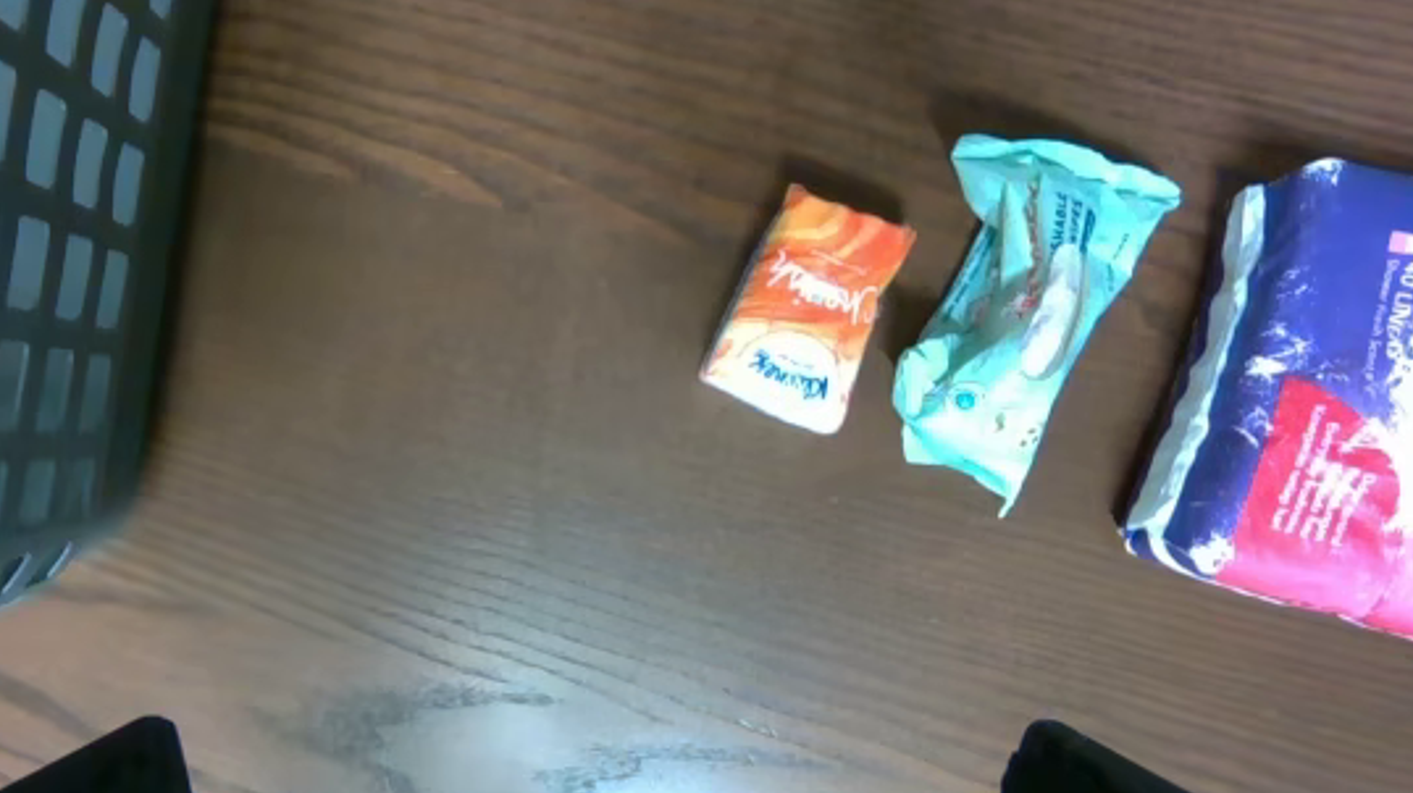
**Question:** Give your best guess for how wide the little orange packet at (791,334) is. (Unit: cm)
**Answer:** Approx. 4.5 cm

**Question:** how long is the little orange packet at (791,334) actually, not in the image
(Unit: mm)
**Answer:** Approx. 72 mm

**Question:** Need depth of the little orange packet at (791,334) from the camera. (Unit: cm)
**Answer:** Approx. 28.5 cm

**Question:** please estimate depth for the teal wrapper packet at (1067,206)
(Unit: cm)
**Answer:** Approx. 27.1 cm

